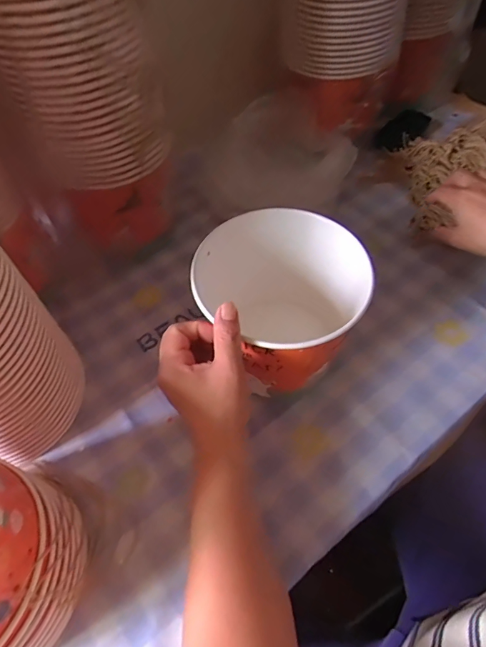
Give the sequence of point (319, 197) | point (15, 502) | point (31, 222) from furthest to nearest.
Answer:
1. point (319, 197)
2. point (31, 222)
3. point (15, 502)

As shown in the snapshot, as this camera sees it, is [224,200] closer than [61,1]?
No

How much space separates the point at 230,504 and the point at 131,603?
13.4 cm

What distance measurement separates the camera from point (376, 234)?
1.951 ft

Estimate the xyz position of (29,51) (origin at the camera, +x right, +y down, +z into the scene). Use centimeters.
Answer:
(-18.0, -22.9, 35.3)

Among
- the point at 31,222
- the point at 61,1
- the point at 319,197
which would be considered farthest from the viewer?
the point at 319,197

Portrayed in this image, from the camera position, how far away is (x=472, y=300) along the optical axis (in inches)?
20.13

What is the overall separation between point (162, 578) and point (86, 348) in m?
0.26

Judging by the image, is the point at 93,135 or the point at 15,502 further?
the point at 93,135

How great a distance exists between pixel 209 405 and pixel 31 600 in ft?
0.57

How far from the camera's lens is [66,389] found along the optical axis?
439 millimetres

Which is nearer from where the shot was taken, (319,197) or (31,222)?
(31,222)

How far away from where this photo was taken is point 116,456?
0.42m

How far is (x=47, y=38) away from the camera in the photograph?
0.35 m

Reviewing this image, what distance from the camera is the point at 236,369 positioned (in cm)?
31.7

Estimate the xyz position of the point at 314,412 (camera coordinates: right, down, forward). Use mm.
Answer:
(76, 94, 442)

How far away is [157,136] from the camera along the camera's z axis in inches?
18.11

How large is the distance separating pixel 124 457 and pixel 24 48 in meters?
0.38

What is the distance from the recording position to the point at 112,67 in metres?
0.38

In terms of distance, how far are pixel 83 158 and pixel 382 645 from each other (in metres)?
0.60

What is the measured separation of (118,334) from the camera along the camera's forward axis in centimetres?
51.3

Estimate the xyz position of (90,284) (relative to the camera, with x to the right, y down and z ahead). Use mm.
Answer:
(-207, -53, 568)

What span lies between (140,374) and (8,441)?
0.468 ft
